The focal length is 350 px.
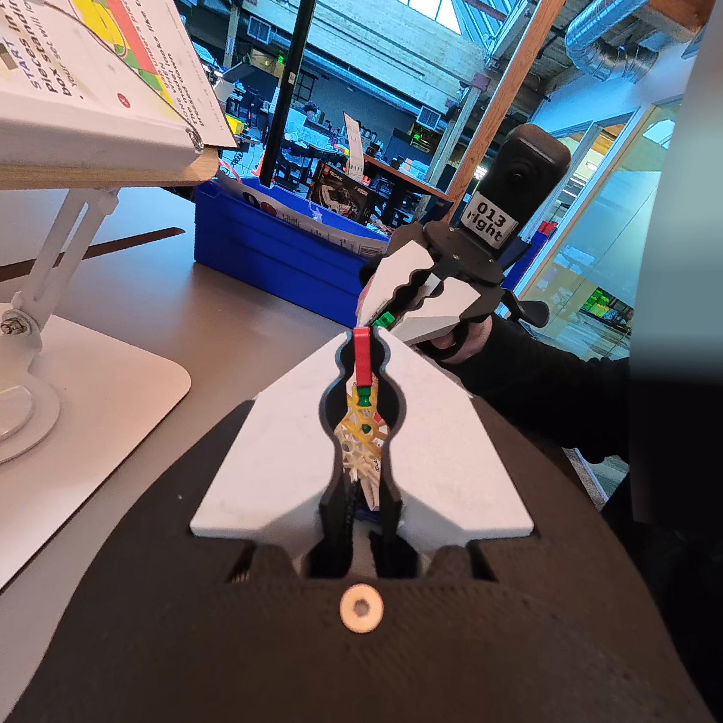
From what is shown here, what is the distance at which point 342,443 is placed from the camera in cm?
17.7

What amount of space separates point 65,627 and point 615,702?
2.92 inches

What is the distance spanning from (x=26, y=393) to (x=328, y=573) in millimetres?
216

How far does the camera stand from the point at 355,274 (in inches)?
17.99

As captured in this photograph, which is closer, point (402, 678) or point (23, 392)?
point (402, 678)

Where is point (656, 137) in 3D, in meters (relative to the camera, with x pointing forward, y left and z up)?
(3.359, -2.849, 2.154)

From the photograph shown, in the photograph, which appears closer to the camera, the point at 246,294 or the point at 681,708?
the point at 681,708

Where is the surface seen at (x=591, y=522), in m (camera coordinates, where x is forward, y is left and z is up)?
(0.063, -0.043, -0.030)

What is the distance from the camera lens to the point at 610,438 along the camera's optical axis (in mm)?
394

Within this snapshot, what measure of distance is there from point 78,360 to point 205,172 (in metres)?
0.17

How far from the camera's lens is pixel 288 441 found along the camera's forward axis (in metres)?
0.08

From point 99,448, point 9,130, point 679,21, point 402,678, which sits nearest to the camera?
point 402,678

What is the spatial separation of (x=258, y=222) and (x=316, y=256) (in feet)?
0.27

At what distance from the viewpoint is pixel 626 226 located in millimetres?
3275

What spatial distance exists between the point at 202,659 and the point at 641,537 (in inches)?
15.60

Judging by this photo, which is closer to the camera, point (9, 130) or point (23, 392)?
point (9, 130)

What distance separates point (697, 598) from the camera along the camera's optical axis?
0.25 metres

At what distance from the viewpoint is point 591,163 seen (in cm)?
436.3

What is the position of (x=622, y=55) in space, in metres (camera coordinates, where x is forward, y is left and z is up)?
(3.430, -2.559, 2.985)

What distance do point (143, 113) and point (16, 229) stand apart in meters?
0.30

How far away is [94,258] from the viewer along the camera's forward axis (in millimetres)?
389

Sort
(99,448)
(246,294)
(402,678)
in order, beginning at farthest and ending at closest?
(246,294), (99,448), (402,678)

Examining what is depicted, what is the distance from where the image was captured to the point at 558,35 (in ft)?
13.72
